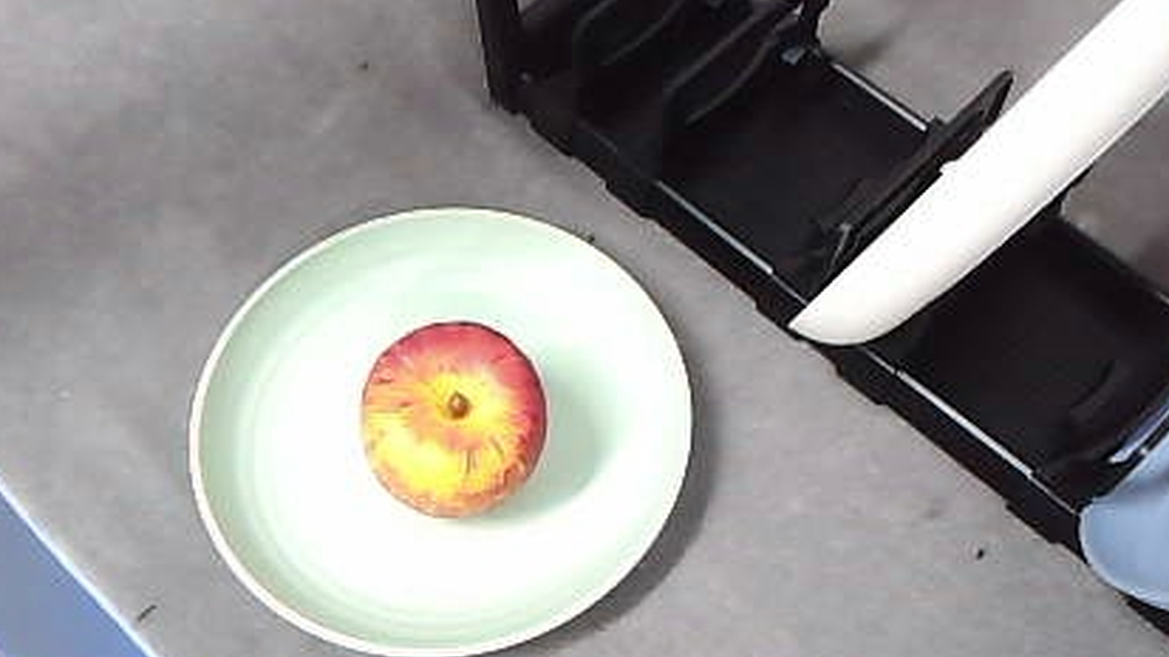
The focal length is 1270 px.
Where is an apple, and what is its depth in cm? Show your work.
Pixel: (454, 403)
Edges: (452, 324), (452, 516)
Span in pixels = 516 − 324 = 192 px
Physical span ≈ 7.2 cm
Depth = focal length × physical span ÷ span in pixels = 1270 × 7.2 ÷ 192 = 47.6 cm
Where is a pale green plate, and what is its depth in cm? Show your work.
Pixel: (380, 576)
Edges: (191, 433), (689, 433)
Span in pixels = 689 − 191 = 498 px
Physical span ≈ 19.8 cm
Depth = focal length × physical span ÷ span in pixels = 1270 × 19.8 ÷ 498 = 50.5 cm
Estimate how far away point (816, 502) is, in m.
0.52
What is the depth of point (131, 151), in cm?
59.0
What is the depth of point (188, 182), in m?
0.58
